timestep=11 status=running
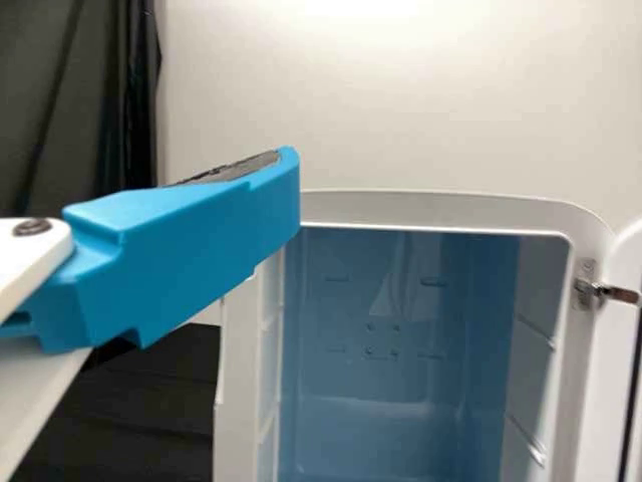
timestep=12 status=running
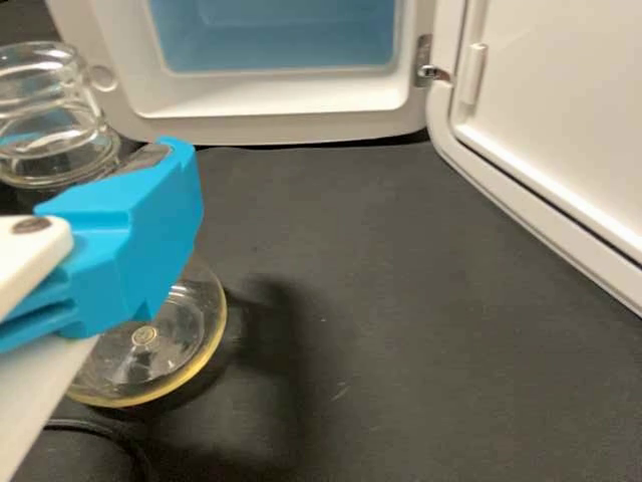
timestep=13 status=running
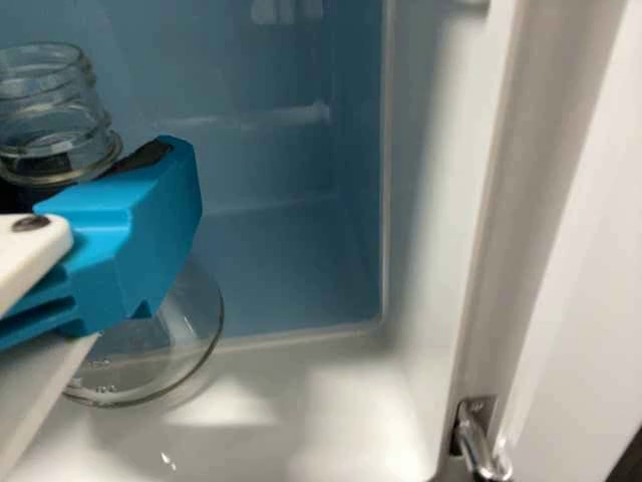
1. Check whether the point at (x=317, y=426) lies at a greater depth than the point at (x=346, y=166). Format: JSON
{"value": false}
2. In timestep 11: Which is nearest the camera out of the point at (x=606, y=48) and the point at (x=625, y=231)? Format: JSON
{"value": "point at (x=625, y=231)"}
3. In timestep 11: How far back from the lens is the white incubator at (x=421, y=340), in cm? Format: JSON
{"value_cm": 51.6}
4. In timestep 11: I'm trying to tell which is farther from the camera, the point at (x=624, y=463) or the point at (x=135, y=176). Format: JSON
{"value": "point at (x=135, y=176)"}
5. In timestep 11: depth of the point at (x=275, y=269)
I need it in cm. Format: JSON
{"value_cm": 35.9}
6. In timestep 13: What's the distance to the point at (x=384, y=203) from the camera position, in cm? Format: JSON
{"value_cm": 18.5}
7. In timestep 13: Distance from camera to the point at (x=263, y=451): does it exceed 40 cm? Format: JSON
{"value": false}
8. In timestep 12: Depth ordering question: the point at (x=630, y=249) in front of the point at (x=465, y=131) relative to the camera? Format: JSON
{"value": true}
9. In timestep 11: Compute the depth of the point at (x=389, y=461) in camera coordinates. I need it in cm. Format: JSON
{"value_cm": 53.3}
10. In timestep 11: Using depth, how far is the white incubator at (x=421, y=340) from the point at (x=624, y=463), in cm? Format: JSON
{"value_cm": 25.8}
